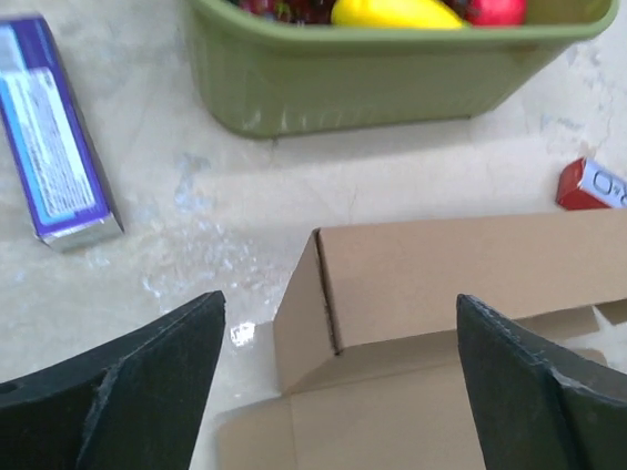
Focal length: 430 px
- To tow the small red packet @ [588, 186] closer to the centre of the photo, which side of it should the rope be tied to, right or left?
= left
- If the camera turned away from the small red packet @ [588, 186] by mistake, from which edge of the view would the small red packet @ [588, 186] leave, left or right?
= right
